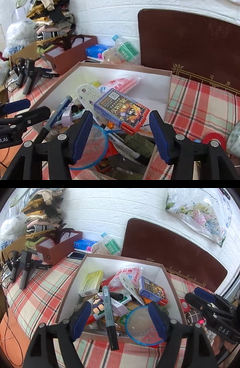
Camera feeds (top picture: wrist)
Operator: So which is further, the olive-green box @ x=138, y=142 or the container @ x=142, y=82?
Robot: container
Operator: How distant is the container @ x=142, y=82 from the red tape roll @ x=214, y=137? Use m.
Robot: 0.250
